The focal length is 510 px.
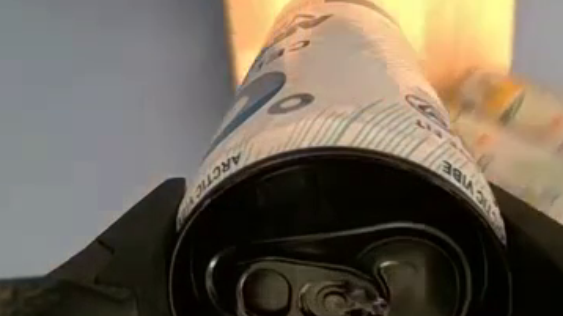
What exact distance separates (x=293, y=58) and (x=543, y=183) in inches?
5.97

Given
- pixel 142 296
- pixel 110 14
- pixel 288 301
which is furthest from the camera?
pixel 110 14

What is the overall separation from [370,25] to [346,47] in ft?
0.104

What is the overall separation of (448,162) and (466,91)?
273mm

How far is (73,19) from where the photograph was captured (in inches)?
10.93

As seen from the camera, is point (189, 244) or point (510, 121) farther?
point (510, 121)

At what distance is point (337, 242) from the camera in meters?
0.079

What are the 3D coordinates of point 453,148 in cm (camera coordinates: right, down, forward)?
(2.8, -0.2, 8.2)

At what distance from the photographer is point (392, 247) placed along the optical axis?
0.257ft

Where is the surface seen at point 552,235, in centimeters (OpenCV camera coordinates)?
(4.3, 1.2, 8.1)

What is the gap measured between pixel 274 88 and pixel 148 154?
0.762ft

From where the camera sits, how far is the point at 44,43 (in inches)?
10.86

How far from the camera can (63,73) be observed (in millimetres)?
285

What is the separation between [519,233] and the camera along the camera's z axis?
0.082 m

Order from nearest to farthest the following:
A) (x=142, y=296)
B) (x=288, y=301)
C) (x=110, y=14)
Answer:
(x=142, y=296) → (x=288, y=301) → (x=110, y=14)

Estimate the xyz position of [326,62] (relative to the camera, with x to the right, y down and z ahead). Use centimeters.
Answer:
(1.0, -2.1, 10.9)

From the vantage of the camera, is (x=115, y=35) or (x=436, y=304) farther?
(x=115, y=35)

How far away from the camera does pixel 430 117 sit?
3.49 inches

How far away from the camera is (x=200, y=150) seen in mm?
331

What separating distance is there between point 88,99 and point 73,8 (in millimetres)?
52

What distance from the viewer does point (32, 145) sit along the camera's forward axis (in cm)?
29.1

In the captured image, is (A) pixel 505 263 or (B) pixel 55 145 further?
(B) pixel 55 145
